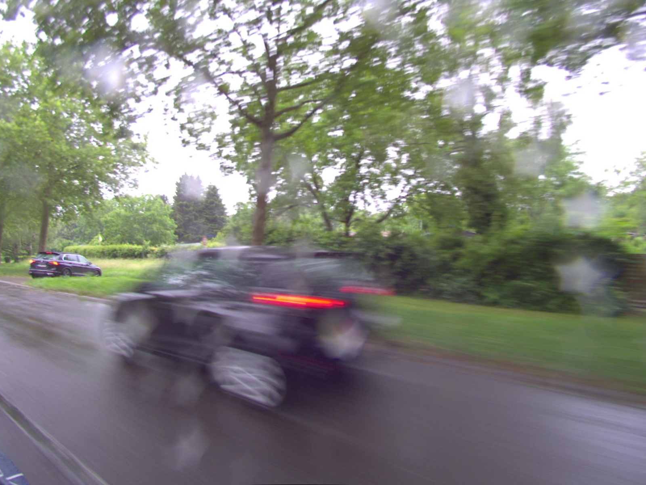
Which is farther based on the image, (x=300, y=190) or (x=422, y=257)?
(x=300, y=190)

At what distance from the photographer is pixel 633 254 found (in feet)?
49.4

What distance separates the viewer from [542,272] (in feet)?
53.7

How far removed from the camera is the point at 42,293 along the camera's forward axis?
47.2ft

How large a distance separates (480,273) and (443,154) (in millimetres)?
6547

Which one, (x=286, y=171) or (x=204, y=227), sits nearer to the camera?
(x=286, y=171)

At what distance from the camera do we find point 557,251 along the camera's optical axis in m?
15.6

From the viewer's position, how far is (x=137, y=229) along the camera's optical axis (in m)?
54.7

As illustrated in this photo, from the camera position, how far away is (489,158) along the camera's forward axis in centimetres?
1692

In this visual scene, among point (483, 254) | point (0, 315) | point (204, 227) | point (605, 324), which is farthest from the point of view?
point (204, 227)

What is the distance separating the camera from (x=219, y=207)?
78.3 m

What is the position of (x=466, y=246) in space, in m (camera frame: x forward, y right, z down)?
(18.45, 6.40, 0.18)

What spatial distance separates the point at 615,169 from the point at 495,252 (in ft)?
132

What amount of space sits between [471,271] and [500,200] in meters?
3.85

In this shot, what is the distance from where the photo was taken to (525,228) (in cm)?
1661

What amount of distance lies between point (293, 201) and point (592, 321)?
22769 millimetres

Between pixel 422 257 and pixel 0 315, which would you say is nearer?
pixel 0 315

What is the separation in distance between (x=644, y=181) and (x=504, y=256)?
3807 centimetres

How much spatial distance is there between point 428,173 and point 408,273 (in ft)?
16.9

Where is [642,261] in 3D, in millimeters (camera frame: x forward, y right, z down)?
(15060, 11388, 654)

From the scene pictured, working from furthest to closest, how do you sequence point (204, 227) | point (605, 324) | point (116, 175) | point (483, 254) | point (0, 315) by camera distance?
point (204, 227)
point (116, 175)
point (483, 254)
point (0, 315)
point (605, 324)

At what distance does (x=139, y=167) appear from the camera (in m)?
31.9

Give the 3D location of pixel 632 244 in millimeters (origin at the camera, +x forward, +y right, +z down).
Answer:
(14811, 10856, 65)
